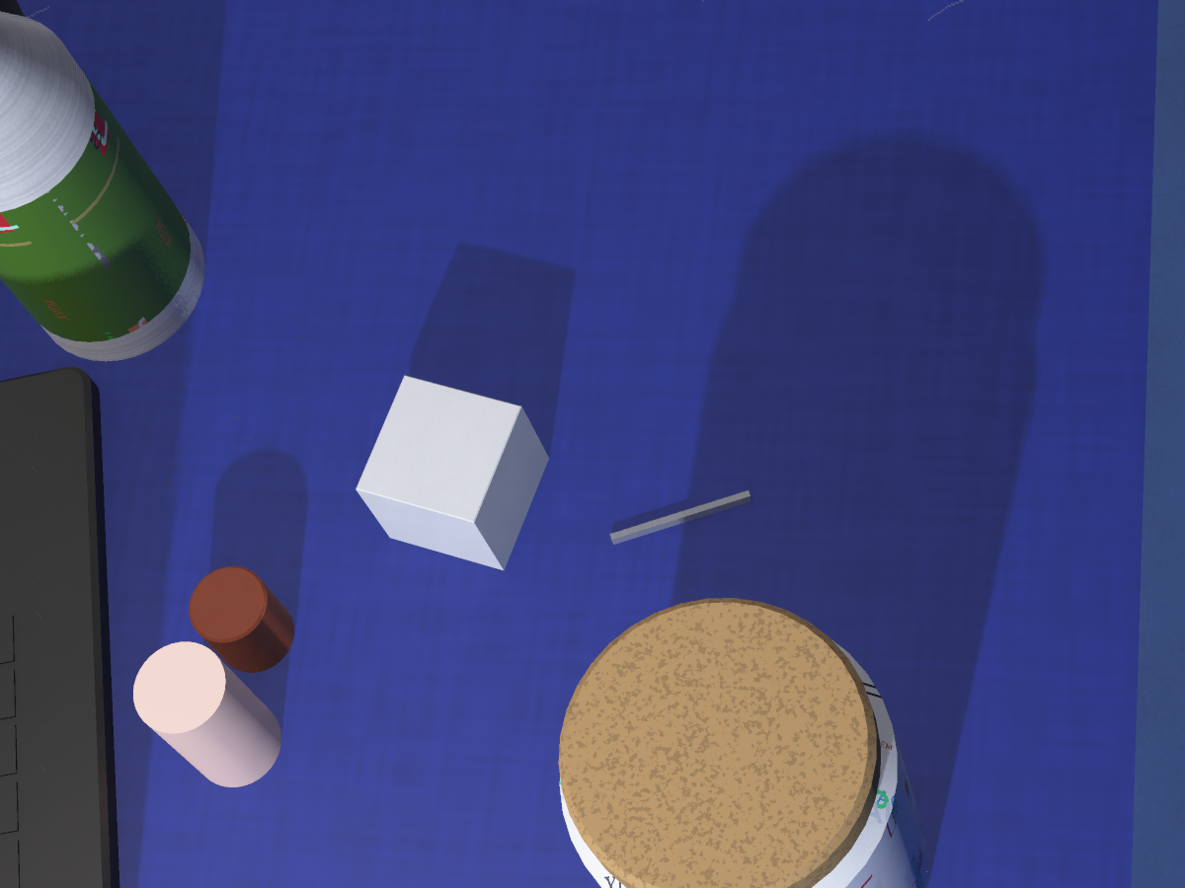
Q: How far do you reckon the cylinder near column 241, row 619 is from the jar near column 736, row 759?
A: 20.6cm
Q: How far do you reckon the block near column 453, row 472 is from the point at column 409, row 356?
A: 7.9cm
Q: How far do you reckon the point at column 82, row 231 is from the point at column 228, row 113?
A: 11.9cm
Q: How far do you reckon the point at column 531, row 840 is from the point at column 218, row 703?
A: 10.4cm
